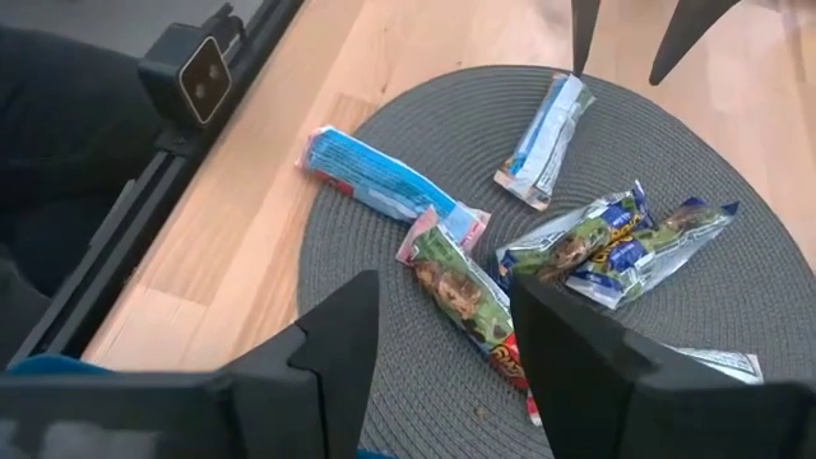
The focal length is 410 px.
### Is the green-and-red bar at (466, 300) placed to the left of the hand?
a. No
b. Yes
a

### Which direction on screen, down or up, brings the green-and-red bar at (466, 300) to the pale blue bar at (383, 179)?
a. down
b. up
b

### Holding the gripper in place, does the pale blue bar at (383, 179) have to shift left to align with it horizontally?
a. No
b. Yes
a

